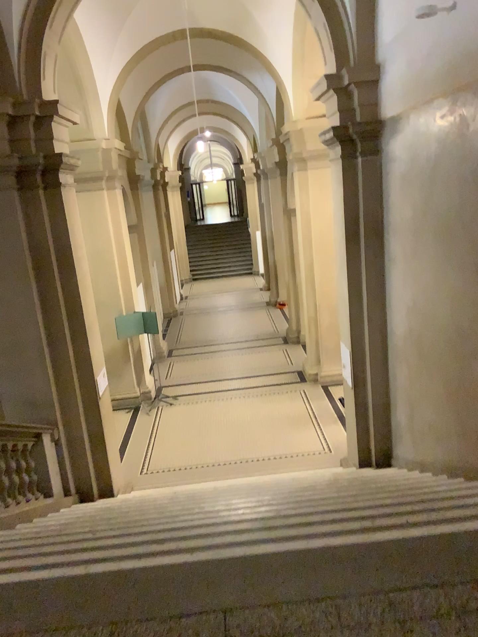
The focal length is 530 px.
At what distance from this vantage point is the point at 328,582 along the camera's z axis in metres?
2.04

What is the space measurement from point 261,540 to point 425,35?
3559mm

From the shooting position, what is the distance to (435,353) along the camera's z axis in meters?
4.30

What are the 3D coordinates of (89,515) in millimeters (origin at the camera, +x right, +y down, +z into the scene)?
(-1023, 1406, 3654)

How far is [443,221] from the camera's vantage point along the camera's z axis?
3904mm

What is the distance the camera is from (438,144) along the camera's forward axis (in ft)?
12.5

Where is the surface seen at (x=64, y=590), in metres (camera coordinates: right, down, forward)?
(-0.70, 1.13, 2.15)

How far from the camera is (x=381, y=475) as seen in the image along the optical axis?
13.8ft

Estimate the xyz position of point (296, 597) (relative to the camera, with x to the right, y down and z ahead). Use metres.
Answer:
(0.22, 1.07, 1.99)

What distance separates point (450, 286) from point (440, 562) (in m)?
2.32

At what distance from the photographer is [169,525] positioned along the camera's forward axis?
10.2ft

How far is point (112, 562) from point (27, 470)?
2.64 metres

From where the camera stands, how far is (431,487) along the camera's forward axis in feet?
11.0

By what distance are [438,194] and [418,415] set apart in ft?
6.39

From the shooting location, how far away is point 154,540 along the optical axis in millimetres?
2811

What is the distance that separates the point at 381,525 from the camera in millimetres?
2484
